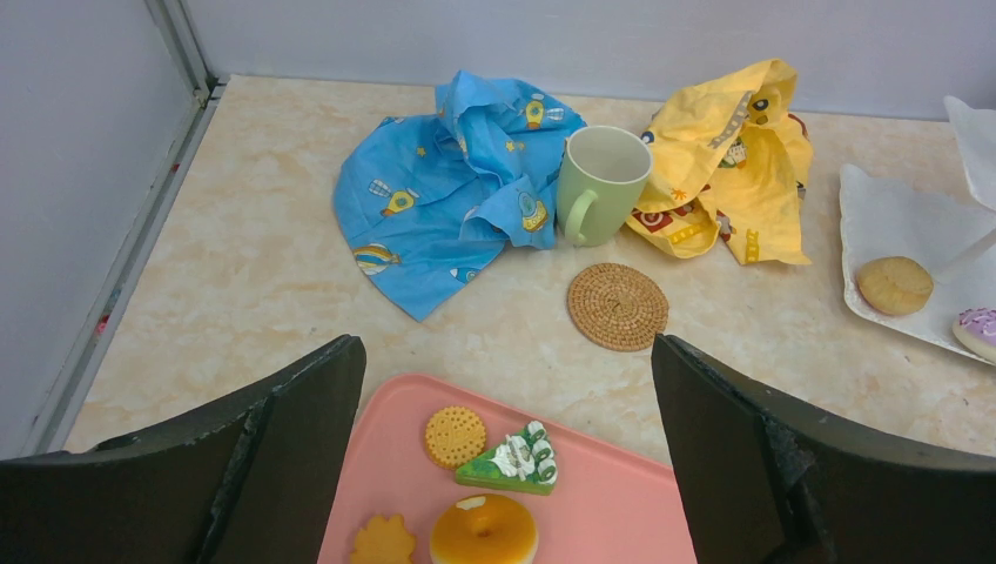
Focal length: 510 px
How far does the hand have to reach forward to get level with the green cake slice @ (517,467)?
4.7 centimeters along the approach axis.

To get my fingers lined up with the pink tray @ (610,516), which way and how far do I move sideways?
7.7 centimeters to the right, approximately.

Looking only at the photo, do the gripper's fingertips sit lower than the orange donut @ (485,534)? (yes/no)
No.

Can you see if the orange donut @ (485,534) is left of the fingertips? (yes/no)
Yes

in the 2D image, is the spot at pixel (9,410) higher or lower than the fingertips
In the 2D image, the spot at pixel (9,410) appears lower than the fingertips.

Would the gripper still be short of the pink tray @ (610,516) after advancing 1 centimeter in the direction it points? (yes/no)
Yes

